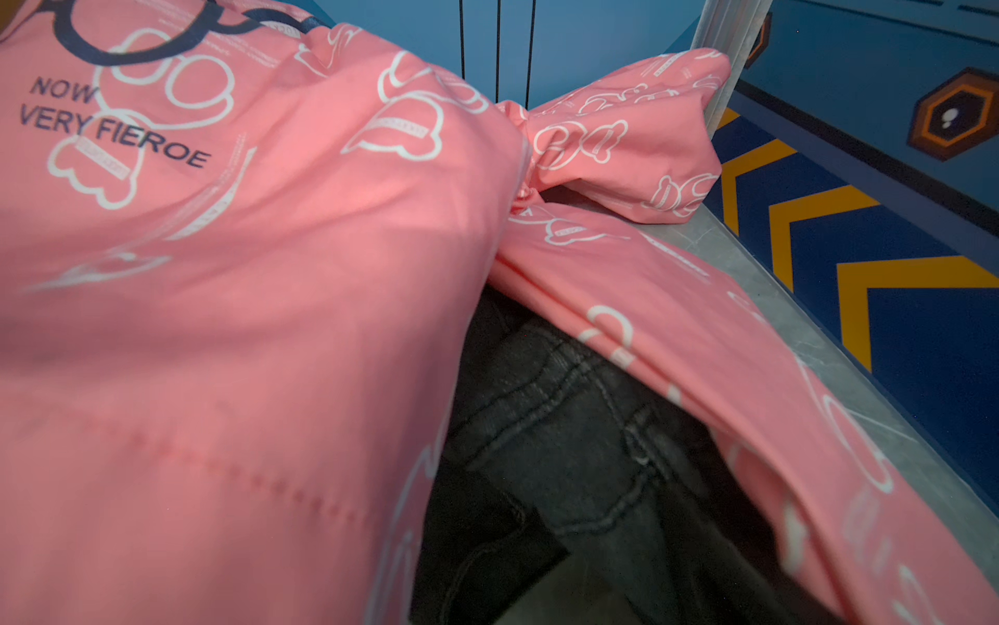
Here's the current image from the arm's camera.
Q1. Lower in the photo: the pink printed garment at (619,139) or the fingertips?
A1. In the photo, the fingertips appear lower than the pink printed garment at (619,139).

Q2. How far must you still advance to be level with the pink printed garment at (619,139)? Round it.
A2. 0.21 meters along the approach axis.

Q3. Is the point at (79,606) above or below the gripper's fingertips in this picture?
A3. In the picture, the point at (79,606) is below the gripper's fingertips.

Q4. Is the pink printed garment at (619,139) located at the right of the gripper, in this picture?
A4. yes

